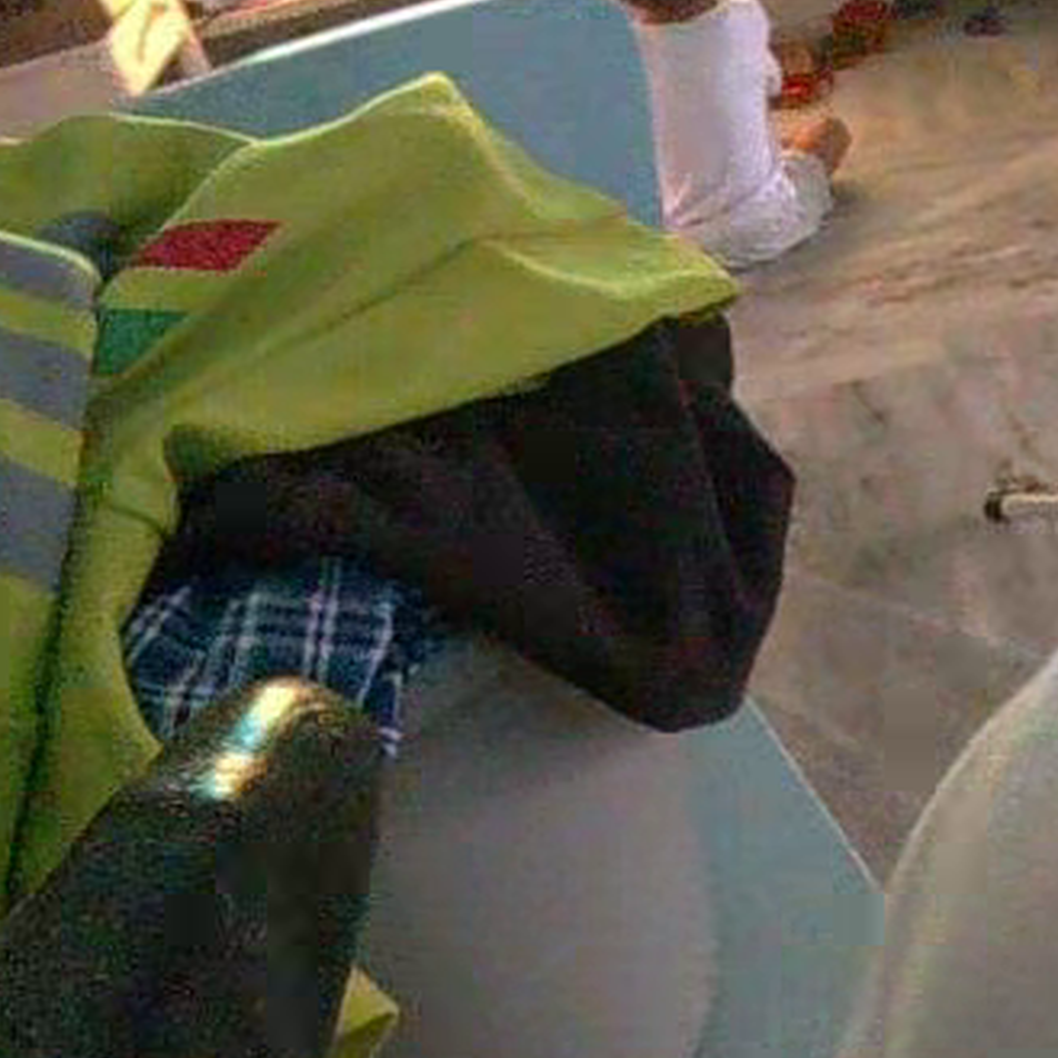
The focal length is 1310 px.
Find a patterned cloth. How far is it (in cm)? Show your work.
Position in the image: (339, 625)
Edges: (123, 642), (425, 659)
Size in the image = sqrt((425 - 123)^2 + (659 - 642)^2) = 302 px
Physical size ≈ 5.9 cm
Depth = focal length * physical size / size in the image = 1310 * 5.9 / 302 = 25.6 cm
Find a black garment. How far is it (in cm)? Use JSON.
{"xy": [596, 519], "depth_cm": 30.1}
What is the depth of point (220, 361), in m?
0.274
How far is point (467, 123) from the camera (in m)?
0.345
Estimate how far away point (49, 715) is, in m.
0.248
